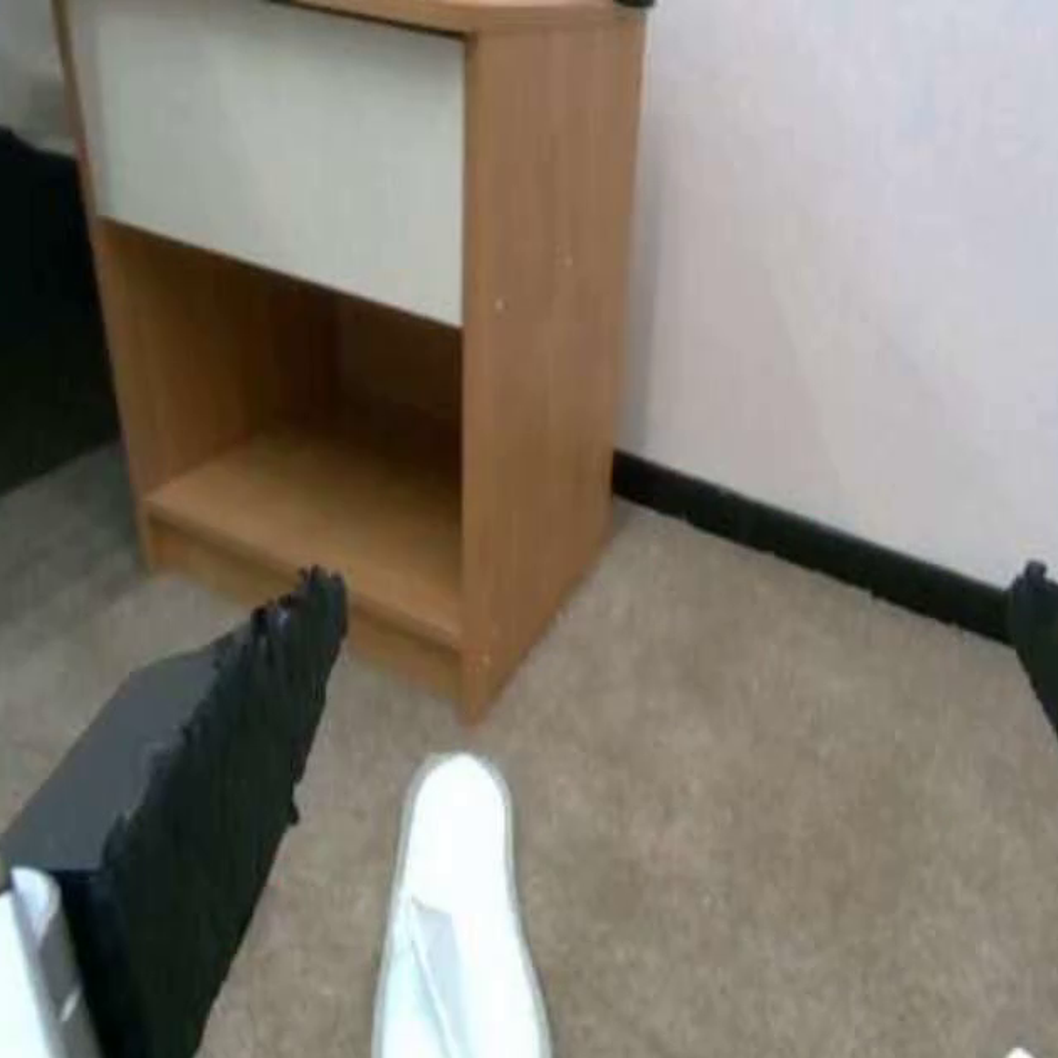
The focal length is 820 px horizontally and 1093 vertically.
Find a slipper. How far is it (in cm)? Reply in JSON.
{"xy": [459, 1021], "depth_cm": 50.0}
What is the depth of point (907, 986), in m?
0.592
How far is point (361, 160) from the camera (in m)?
0.571
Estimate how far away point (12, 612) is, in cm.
76.9
